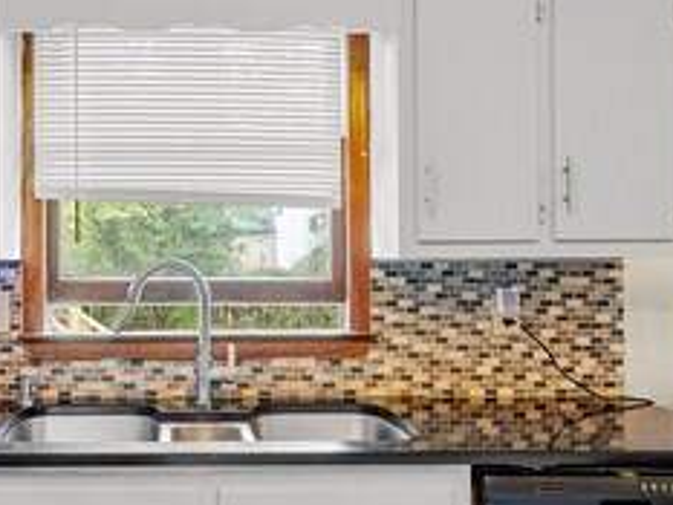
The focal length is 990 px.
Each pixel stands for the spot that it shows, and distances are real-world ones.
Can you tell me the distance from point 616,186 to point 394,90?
62 centimetres

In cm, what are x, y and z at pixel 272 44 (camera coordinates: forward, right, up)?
(270, -18, 57)

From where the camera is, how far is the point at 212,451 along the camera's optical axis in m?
2.15

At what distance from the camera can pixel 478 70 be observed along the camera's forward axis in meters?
2.63

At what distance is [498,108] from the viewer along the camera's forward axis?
2.63 meters

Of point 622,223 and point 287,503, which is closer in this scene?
point 287,503

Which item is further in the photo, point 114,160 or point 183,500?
point 114,160

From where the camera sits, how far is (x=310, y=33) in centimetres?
260

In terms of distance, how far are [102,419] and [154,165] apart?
0.72 m

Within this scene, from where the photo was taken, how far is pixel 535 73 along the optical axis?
8.70 feet

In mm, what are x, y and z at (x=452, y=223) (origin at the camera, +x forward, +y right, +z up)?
(2616, 286, 74)

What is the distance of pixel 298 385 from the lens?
2826 mm

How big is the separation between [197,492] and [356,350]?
0.83 metres

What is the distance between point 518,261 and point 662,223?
1.23 feet

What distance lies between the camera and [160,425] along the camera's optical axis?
262 cm

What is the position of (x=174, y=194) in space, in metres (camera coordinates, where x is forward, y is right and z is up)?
(2.64, -0.44, 0.16)

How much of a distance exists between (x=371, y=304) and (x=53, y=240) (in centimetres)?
94

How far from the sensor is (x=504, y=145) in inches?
104

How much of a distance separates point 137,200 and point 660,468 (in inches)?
56.3

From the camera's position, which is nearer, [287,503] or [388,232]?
[287,503]

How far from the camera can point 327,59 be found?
2768mm
